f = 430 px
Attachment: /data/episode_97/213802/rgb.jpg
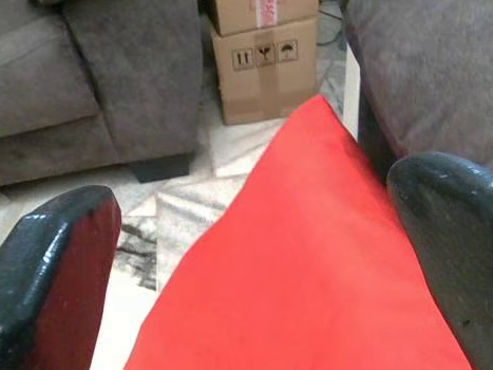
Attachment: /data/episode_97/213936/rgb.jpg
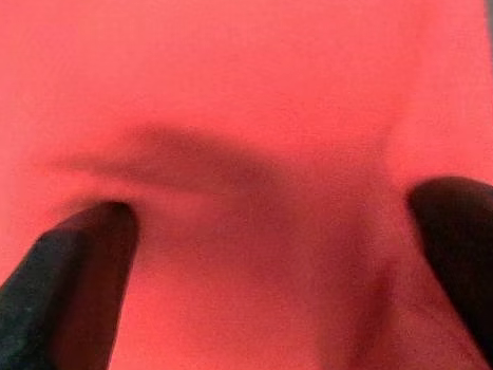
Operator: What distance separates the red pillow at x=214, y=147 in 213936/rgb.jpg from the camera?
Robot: Approximately 8.6 centimeters.
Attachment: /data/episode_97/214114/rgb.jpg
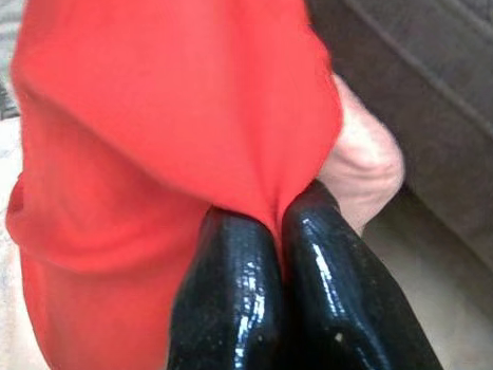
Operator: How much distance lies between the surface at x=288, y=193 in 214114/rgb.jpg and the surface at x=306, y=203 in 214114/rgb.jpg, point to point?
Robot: Approximately 0.4 centimeters.
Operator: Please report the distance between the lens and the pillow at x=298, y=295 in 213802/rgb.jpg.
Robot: Approximately 24.1 centimeters.
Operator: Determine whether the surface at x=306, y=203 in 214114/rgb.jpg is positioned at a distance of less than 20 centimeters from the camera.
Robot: Yep.
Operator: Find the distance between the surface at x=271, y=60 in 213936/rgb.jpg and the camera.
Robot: Approximately 8.2 centimeters.
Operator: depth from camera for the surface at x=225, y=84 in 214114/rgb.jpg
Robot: Approximately 9.1 centimeters.
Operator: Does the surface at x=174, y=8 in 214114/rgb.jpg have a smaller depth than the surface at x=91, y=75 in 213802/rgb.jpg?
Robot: Yep.
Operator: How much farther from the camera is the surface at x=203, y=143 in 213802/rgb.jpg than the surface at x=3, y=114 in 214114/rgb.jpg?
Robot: 31.6 centimeters.
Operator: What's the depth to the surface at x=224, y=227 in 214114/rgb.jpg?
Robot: Approximately 6.8 centimeters.
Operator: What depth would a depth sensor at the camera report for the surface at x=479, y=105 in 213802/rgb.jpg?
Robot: Approximately 20.2 centimeters.
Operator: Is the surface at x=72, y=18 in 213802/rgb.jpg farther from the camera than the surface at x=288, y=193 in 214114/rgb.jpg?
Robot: Yep.
